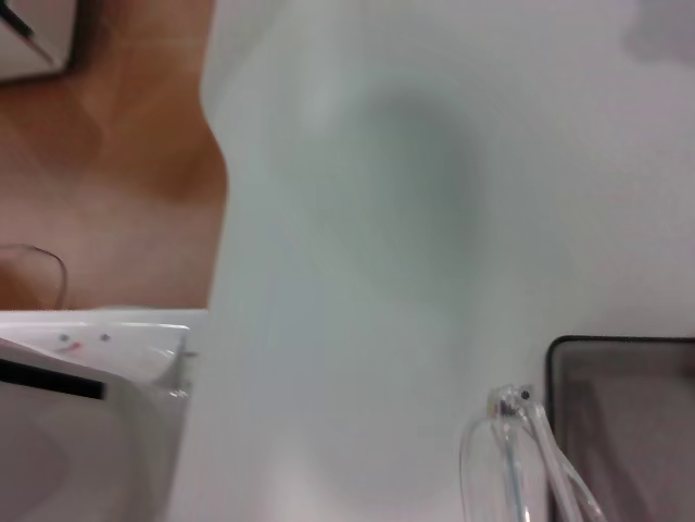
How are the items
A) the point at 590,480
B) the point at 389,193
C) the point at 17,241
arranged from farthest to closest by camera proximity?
the point at 17,241 > the point at 389,193 > the point at 590,480

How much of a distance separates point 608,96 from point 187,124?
3.083ft

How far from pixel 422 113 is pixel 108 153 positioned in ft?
3.150

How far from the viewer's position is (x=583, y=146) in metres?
0.285

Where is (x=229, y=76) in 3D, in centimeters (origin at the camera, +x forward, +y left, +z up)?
(32.9, 6.2, 9.3)

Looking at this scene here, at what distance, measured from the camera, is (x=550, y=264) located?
0.896ft

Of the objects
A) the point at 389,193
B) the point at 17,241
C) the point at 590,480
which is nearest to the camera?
the point at 590,480

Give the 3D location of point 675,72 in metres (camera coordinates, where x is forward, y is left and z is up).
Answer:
(0.286, -0.138, 0.082)

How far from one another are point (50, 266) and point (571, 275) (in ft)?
3.337

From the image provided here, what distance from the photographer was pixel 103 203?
1110 millimetres

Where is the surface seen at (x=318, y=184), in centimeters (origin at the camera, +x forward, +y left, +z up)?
(30.3, 1.7, 3.6)

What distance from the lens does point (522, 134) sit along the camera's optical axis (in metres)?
0.291

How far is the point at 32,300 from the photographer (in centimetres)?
108.8

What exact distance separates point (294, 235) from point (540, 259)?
10.8 centimetres

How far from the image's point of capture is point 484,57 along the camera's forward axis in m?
0.305

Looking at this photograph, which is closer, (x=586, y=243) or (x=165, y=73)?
(x=586, y=243)

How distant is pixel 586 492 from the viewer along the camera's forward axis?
0.790ft

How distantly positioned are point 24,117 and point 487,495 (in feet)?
3.943

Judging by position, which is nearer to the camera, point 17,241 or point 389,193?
point 389,193

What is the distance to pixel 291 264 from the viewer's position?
294mm

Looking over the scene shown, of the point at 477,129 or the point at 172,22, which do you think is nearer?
the point at 477,129

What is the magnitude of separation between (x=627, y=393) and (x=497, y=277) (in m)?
0.066

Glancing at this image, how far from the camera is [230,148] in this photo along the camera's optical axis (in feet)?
1.041
